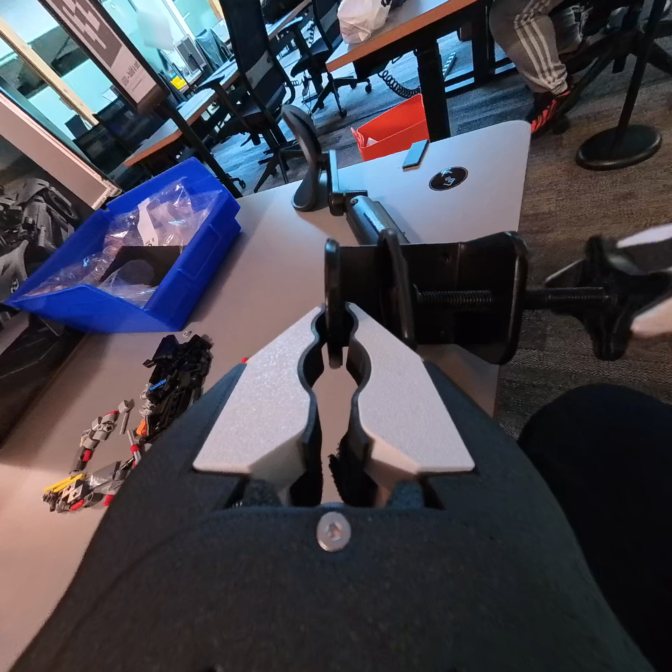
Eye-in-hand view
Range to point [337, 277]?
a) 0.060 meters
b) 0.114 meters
b) 0.114 meters

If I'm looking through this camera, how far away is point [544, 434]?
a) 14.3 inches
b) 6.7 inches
a) 14.3 inches

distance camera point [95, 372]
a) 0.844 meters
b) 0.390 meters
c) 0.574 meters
b) 0.390 meters

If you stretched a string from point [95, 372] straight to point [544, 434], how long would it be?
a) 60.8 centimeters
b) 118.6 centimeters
a) 60.8 centimeters

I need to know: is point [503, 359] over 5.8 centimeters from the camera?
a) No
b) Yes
b) Yes

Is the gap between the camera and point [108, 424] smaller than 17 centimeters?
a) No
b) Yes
a) No

